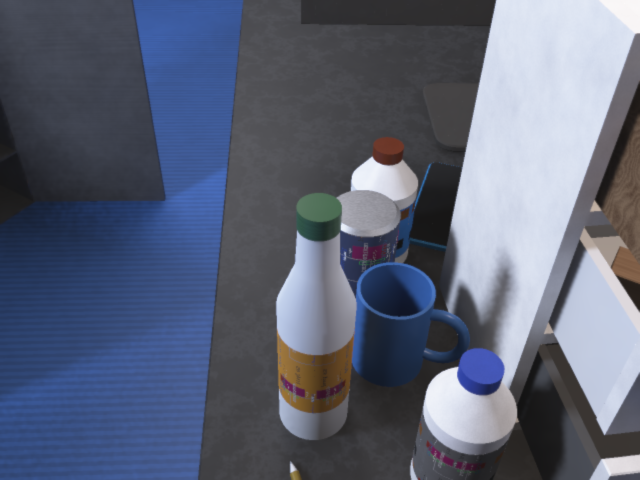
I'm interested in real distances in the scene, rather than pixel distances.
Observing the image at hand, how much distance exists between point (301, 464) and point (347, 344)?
0.404 feet

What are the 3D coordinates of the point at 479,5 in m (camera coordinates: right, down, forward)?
(0.201, -0.295, 0.848)

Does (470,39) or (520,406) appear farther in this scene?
(470,39)

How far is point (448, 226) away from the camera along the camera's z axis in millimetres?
773

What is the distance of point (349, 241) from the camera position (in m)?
0.60

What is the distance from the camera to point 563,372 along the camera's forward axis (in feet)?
2.01

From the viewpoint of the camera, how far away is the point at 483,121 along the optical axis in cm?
55.2

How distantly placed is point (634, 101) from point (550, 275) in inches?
5.07

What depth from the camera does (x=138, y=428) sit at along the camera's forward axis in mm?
1284

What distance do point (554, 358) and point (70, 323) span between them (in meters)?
1.14

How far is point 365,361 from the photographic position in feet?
1.99

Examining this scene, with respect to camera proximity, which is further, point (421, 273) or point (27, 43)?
point (27, 43)

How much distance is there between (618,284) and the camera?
0.42 metres

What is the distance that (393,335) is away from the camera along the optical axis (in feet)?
1.86

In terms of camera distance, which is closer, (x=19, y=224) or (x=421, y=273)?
(x=421, y=273)

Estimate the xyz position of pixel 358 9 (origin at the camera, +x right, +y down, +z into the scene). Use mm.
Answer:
(48, -290, 847)

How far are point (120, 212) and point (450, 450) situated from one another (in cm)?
143.6

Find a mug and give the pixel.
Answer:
(393,338)
